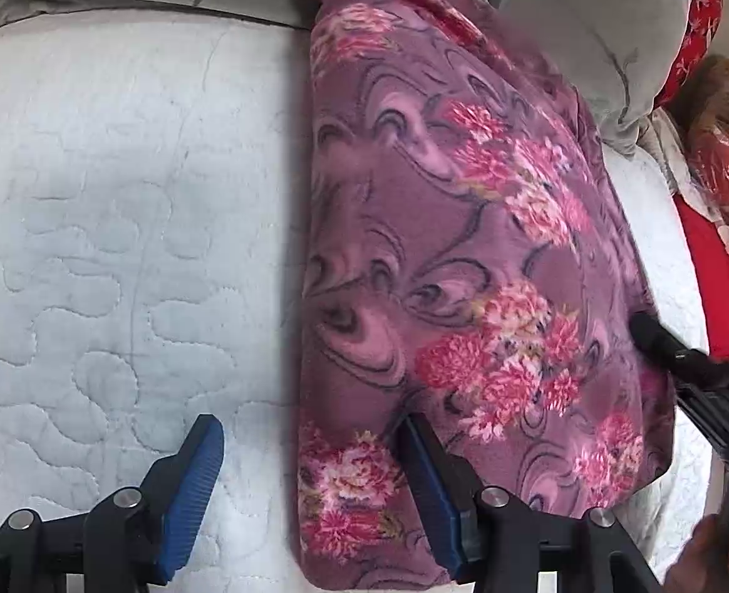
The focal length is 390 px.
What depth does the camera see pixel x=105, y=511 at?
~0.06 m
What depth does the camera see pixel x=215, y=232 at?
~0.14 m
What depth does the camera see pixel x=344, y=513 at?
~0.11 m
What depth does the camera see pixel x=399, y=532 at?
~0.11 m
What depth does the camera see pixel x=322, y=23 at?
~0.16 m
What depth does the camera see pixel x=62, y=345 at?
~0.10 m
